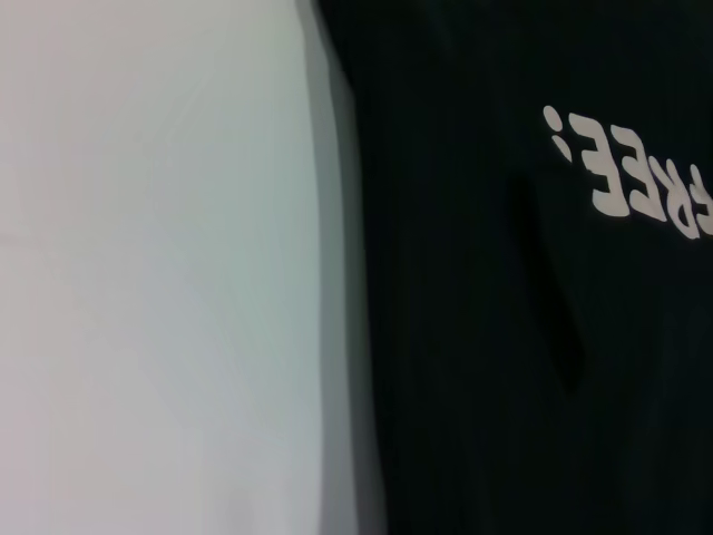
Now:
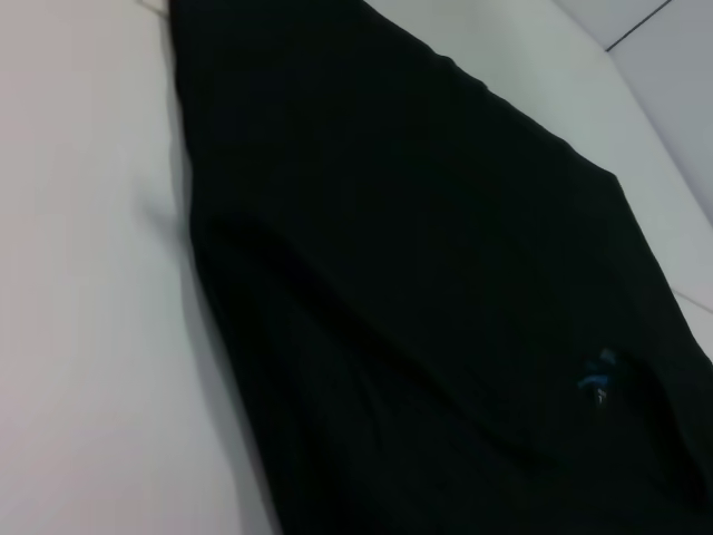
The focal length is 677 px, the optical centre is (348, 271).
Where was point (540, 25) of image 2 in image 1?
out of view
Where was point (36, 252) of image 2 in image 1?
out of view
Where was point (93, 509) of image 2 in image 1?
[164, 133]
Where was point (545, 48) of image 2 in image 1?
out of view
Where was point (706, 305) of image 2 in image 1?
out of view
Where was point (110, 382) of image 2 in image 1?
[170, 23]
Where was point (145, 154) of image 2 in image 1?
out of view
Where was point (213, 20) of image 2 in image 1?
out of view
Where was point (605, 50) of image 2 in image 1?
out of view
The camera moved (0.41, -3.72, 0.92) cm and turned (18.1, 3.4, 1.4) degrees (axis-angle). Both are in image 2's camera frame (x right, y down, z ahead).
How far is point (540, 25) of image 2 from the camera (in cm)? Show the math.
Match in image 1: out of view, so can't triangulate
Estimated depth ~ 88.0 cm
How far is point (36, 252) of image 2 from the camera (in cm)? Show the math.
Match in image 1: out of view, so can't triangulate
Estimated depth ~ 20.0 cm
